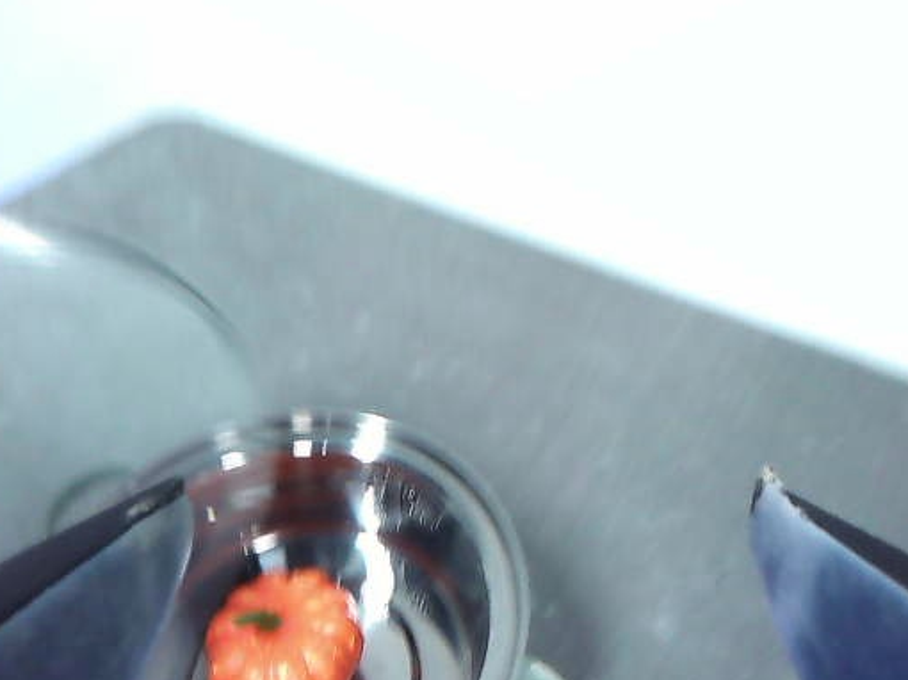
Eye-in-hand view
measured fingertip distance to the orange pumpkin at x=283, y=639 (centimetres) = 31.3
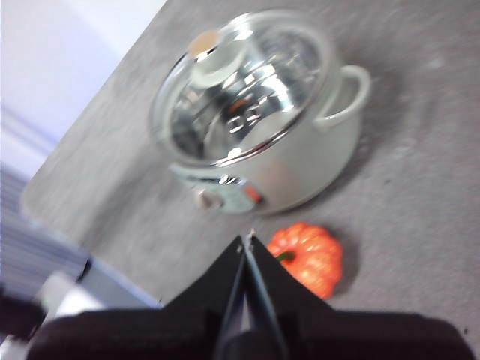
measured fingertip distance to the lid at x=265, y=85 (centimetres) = 38.6
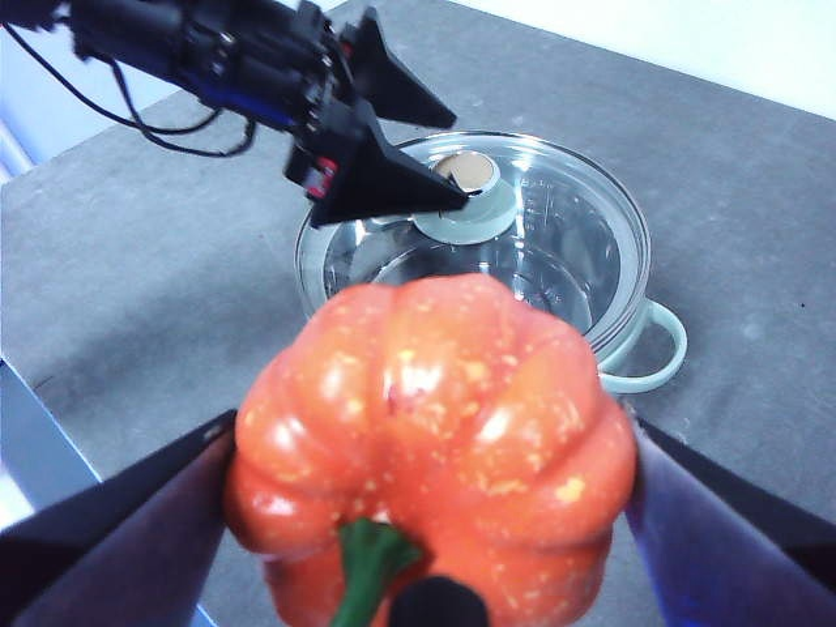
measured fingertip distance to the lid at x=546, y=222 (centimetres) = 37.0
